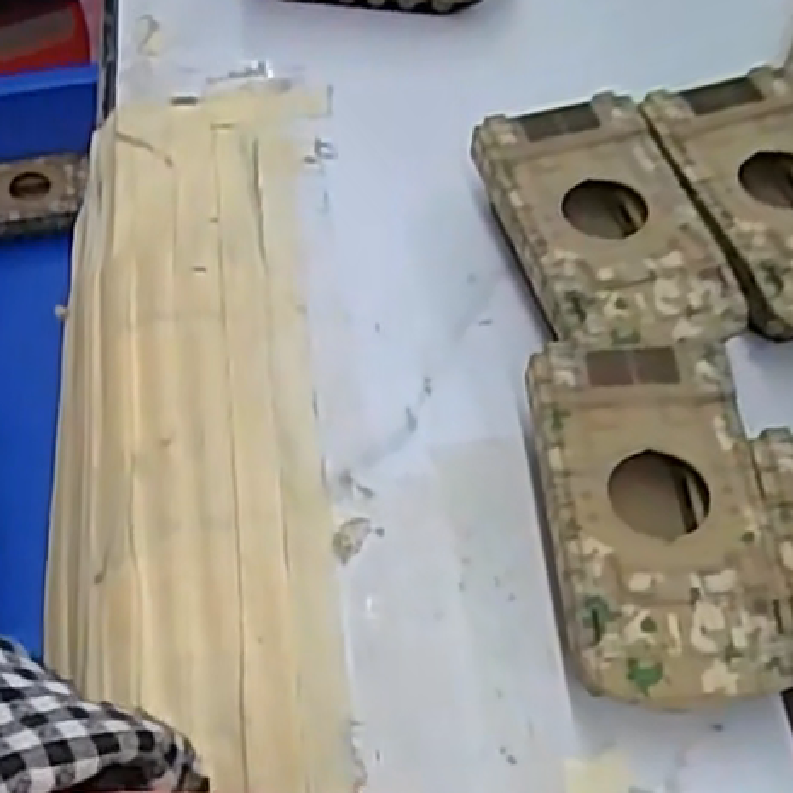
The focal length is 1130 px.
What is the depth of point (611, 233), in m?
0.32
